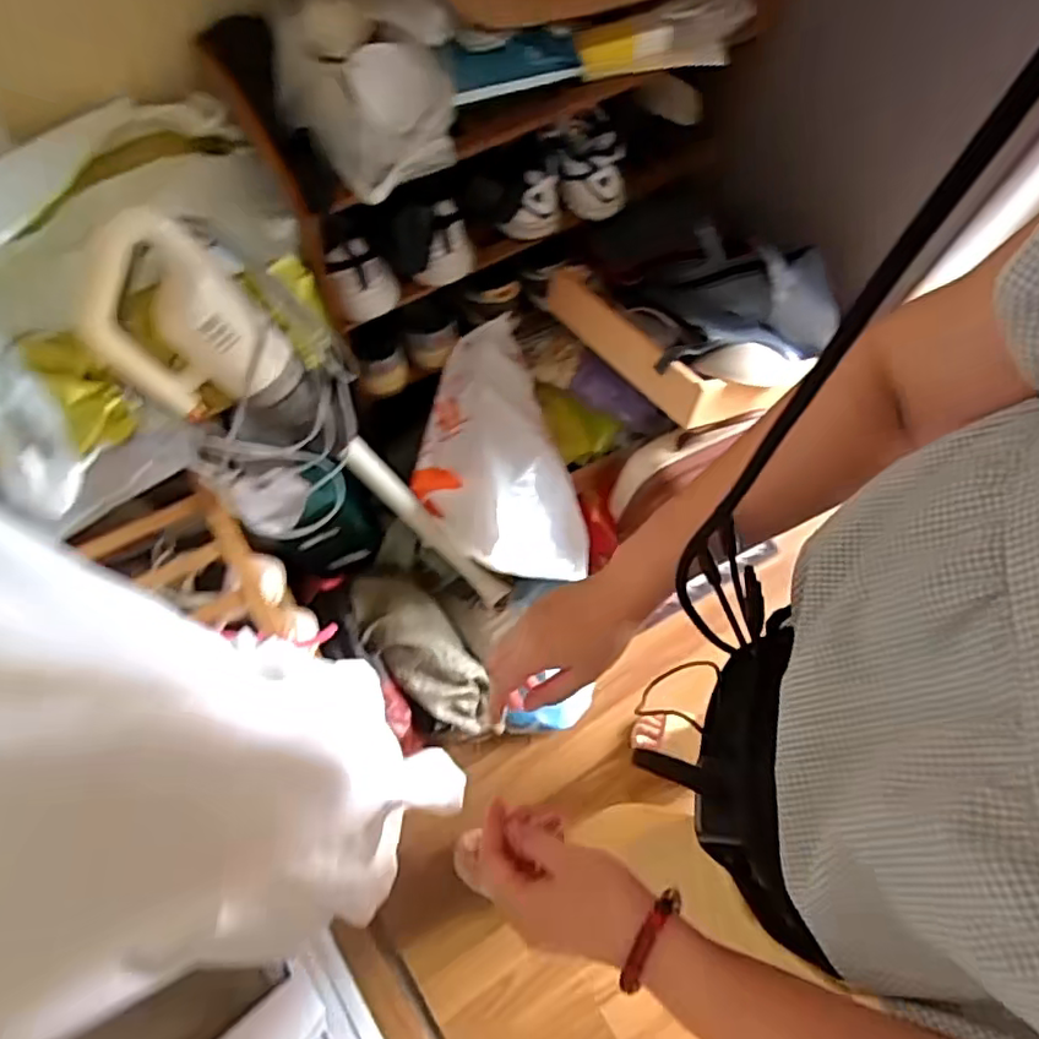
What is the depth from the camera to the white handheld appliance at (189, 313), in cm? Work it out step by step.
Edges: (99, 229), (275, 405)
Physical size across the view: about 25.8 cm
Apparent size = sqrt((275 - 99)^2 + (405 - 229)^2) = 249 px
Focal length: about 710 px
Distance = focal length * physical size / apparent size = 710 * 25.8 / 249 = 73.6 cm
